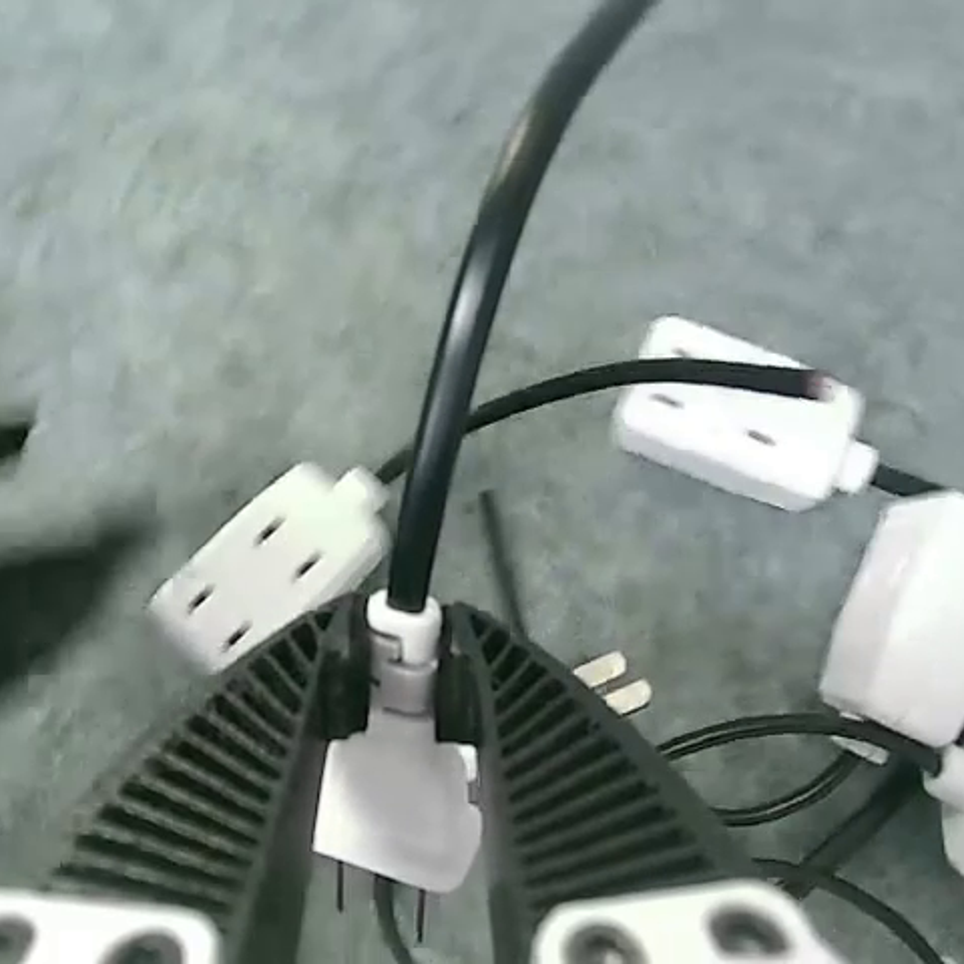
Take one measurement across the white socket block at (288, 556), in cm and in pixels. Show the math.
Physical size ≈ 5.7 cm
Edges: (182, 648), (377, 480)
Size in pixels = √((377 − 182)² + (648 − 480)²) = 257 px
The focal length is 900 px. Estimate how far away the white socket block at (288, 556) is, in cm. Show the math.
Distance from the camera = focal length × physical size ÷ size in pixels = 900 × 5.7 ÷ 257 = 20.0 cm
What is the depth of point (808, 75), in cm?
24.4
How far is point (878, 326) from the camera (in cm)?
22.5
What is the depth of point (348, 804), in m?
0.137
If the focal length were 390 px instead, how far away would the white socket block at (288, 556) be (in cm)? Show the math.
Distance from the camera = focal length × physical size ÷ size in pixels = 390 × 5.7 ÷ 257 = 8.6 cm
